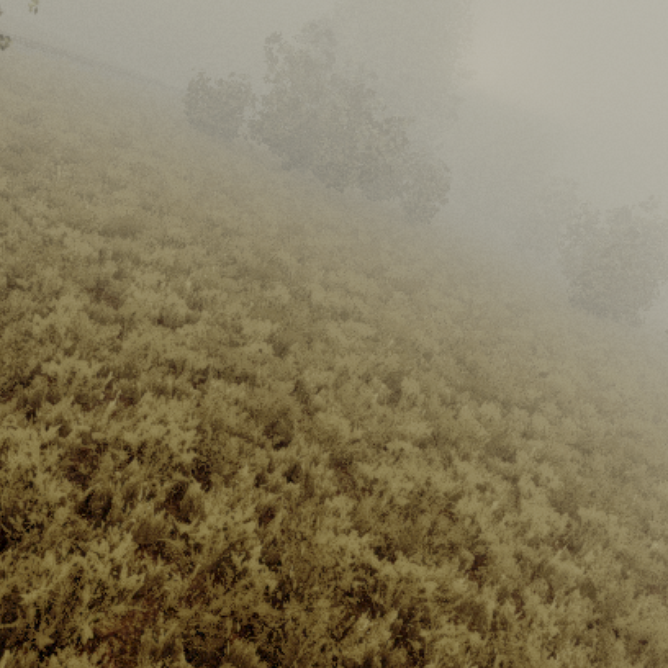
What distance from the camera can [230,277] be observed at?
417 inches

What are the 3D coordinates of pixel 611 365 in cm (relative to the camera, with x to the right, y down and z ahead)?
(921, 99, 1674)

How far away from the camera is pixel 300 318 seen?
9469 millimetres

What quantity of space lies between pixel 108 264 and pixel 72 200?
277cm

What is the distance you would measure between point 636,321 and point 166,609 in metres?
29.1

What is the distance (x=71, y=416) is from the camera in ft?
17.2

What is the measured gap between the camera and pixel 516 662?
4.30 m

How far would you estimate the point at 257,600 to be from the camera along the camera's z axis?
4.22 metres

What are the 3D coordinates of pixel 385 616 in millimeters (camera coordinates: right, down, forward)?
(463, 2342, 4650)

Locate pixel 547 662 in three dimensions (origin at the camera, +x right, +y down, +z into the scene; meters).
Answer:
(1.86, 2.78, 4.66)

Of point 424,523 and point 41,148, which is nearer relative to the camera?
point 424,523

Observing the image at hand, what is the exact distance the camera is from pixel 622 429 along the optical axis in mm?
11295

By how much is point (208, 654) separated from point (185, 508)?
1373mm

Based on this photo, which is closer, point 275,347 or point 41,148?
point 275,347

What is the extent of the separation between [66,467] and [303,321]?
5.02m

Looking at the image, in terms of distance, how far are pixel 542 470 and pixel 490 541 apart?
2.39m

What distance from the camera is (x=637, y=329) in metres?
28.9

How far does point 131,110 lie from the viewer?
1040 inches

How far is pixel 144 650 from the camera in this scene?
3698mm

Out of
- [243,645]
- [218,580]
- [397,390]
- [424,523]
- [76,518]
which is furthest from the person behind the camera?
[397,390]

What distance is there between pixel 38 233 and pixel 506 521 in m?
8.39

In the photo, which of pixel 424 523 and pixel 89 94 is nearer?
pixel 424 523

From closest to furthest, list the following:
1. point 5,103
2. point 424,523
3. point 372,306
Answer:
1. point 424,523
2. point 372,306
3. point 5,103
